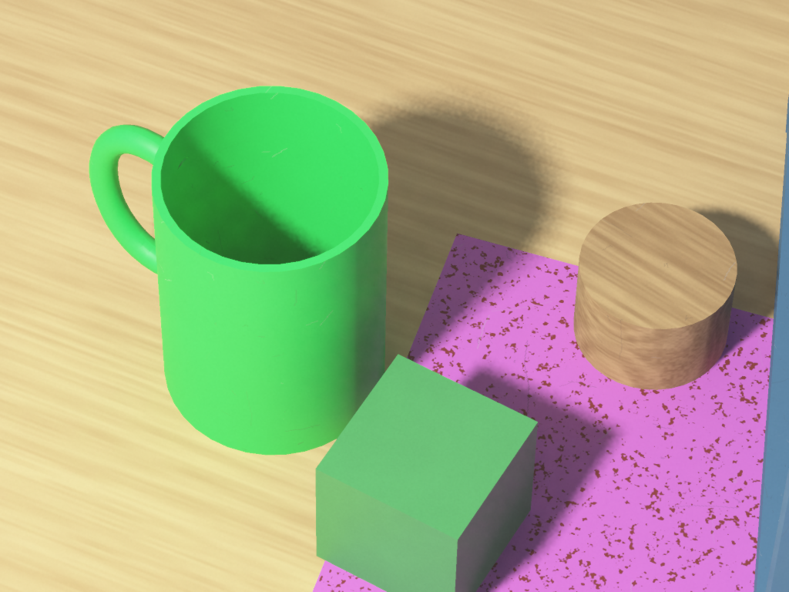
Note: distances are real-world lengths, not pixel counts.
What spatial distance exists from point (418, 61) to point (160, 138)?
0.170 metres

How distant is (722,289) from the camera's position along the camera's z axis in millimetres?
1205

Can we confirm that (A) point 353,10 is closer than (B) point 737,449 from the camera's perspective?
No

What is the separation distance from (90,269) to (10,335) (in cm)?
4.0

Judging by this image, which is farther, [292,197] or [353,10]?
[353,10]

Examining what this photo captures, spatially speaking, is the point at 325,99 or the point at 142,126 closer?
the point at 325,99

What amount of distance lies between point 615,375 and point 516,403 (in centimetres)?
3.6

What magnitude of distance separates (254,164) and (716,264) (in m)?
0.164

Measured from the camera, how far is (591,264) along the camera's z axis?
1.210m

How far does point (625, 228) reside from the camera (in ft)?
4.002

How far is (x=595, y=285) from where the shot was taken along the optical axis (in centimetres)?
120.5

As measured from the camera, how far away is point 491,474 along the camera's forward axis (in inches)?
44.80

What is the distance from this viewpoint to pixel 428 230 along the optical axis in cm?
126.4

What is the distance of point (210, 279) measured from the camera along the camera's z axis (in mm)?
1132

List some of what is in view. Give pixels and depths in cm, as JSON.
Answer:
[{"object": "cylinder", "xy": [654, 295], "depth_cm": 120.3}, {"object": "block", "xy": [424, 484], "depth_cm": 113.5}]

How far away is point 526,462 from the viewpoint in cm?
116.0

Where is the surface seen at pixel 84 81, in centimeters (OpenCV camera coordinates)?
(-11.6, -8.0, 130.4)

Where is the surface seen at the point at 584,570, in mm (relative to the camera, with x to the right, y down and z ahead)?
(64, 93, 1179)
